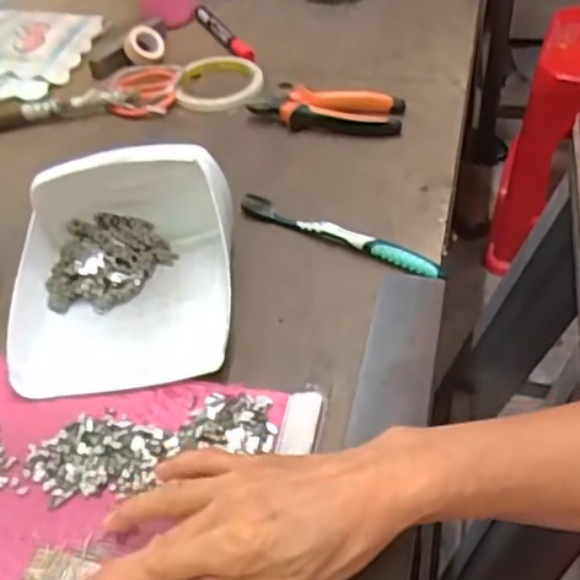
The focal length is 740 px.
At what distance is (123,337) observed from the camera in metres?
0.540

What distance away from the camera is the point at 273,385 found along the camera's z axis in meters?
0.498

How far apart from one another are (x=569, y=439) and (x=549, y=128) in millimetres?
1097

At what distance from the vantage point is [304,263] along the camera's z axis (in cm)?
58.6

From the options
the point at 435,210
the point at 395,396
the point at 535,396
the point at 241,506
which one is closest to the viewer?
the point at 241,506

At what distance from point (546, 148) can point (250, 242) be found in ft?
3.205

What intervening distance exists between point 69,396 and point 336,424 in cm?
17.6

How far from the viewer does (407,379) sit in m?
0.500

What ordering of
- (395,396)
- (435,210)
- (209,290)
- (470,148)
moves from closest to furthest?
(395,396)
(209,290)
(435,210)
(470,148)

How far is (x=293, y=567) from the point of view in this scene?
0.362 metres

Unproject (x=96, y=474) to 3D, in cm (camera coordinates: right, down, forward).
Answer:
(-11.4, 10.9, 45.9)

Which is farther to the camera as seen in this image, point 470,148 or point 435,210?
point 470,148

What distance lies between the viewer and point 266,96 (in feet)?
2.374

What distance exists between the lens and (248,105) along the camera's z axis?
0.729 meters

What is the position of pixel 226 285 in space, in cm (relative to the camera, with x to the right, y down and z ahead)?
(-4.6, -0.4, 55.2)

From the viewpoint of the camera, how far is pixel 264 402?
48.2 centimetres

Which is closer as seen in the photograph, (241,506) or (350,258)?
(241,506)

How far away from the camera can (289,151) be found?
69.0cm

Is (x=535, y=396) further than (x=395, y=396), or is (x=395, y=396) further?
(x=535, y=396)

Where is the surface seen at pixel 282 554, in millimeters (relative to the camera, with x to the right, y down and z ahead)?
(-3, 124, 359)

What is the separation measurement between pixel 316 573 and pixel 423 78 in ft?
1.811

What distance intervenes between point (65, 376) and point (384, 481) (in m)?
0.246

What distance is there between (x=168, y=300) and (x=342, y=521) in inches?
9.70
